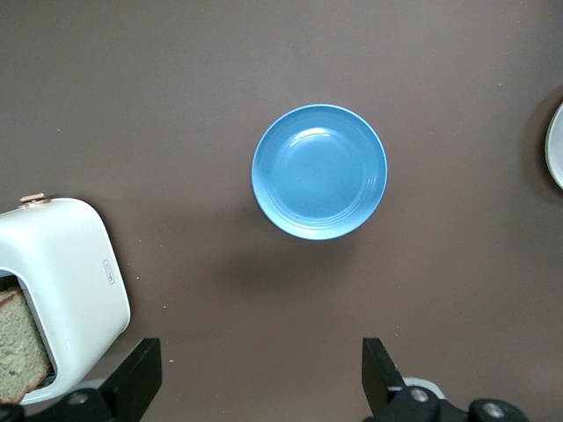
Input: In photo terms, if a rope tied to the white toaster is pulled leftwards, does the white toaster move away from the centre or toward the centre?
Output: away from the centre
Input: If the gripper moved right, as seen from its wrist camera, would that carry it toward the white toaster?
Output: no
